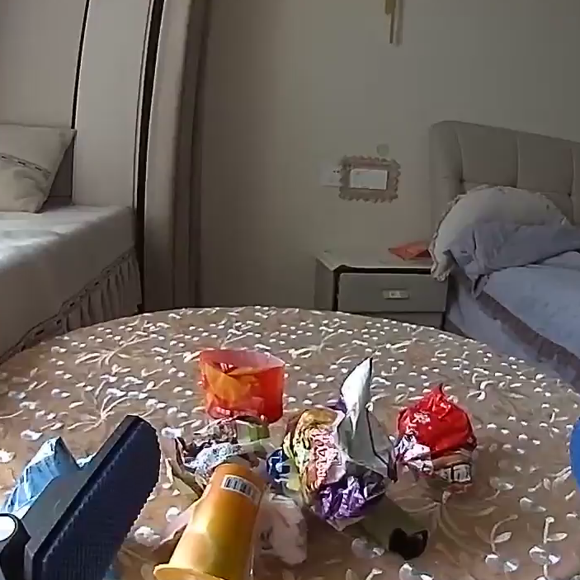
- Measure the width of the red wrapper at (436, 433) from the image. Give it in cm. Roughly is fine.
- Around 7 centimetres.
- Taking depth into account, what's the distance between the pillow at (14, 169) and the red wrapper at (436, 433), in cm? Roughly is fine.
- Around 158 centimetres.
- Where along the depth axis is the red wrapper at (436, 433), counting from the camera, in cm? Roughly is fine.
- Around 42 centimetres.
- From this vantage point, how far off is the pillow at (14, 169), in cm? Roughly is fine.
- Around 134 centimetres.
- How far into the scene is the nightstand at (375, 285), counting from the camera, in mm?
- Around 1911 millimetres.
